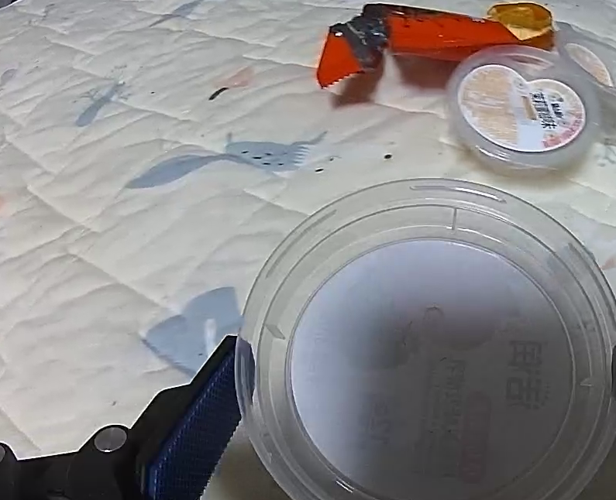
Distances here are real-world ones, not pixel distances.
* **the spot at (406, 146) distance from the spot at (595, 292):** 13 cm.
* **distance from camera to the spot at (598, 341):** 10 cm.
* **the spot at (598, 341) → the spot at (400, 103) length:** 17 cm.
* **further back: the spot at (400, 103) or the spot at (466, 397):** The spot at (400, 103).
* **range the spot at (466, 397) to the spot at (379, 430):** 2 cm.
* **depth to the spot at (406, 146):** 22 cm.
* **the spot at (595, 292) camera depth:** 11 cm.
